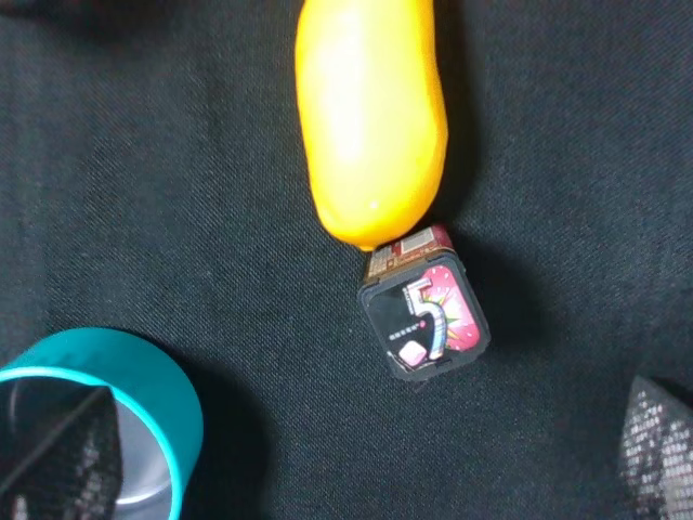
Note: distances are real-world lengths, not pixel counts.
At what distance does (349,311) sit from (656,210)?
0.510ft

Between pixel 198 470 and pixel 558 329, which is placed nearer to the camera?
pixel 558 329

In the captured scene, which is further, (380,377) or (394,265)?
(380,377)

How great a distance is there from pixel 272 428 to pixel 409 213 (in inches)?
5.85

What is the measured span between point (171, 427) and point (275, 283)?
3.36 inches

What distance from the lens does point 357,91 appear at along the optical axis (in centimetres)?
26.2

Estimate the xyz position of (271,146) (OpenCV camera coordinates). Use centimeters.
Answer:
(-3.5, -5.8, 32.0)

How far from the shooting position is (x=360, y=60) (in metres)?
0.26

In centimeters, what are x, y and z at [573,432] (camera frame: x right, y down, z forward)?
(11.9, 8.7, 33.9)

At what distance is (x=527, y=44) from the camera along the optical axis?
11.86 inches

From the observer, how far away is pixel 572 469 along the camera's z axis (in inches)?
13.54

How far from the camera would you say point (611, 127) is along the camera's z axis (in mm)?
306

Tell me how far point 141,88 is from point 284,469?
21.1 cm

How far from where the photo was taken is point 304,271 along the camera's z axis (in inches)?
13.08

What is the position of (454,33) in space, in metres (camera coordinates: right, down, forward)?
(0.051, -0.106, 0.303)

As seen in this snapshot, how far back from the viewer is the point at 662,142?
12.05 inches

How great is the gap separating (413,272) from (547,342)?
118mm

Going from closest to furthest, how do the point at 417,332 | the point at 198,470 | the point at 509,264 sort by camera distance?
the point at 417,332
the point at 509,264
the point at 198,470

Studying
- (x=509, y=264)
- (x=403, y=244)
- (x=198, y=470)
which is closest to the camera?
(x=403, y=244)

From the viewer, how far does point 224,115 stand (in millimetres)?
318

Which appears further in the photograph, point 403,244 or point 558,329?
point 558,329

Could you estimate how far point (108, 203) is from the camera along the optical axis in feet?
1.09

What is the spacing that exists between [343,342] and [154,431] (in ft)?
0.34
